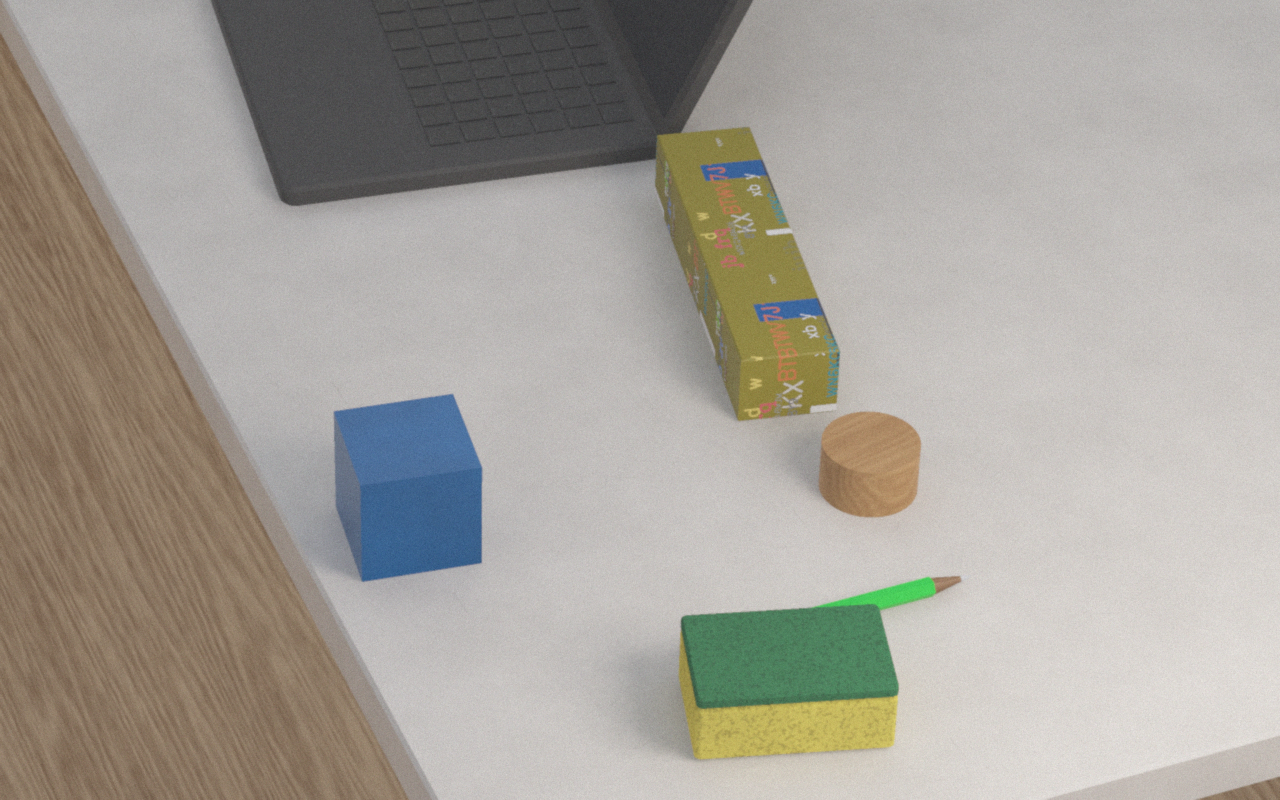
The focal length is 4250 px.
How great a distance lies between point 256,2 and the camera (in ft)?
7.708

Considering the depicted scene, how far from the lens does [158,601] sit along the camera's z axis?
3.323m

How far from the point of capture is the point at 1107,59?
234.8 cm

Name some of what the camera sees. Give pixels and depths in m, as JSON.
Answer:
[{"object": "box", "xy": [746, 275], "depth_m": 2.113}, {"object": "sponge", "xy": [787, 681], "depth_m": 1.873}]

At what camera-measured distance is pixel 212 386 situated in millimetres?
2094

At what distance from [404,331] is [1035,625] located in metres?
0.371

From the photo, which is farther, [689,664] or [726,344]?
[726,344]

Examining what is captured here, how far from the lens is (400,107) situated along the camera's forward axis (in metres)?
2.270

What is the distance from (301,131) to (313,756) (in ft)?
3.359

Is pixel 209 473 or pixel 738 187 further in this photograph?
pixel 209 473

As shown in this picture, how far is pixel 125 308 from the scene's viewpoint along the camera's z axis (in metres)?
3.627

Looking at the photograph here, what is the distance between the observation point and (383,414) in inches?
78.11

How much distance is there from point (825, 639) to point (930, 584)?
0.310ft

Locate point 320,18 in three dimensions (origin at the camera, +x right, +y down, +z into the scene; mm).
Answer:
(-176, -210, 2338)

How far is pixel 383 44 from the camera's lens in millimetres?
2319

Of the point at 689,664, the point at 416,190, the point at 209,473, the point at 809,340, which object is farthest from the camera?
the point at 209,473

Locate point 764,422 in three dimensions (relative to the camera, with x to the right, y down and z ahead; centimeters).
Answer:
(6.1, 1.1, 208.0)

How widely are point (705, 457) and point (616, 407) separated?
0.189 feet
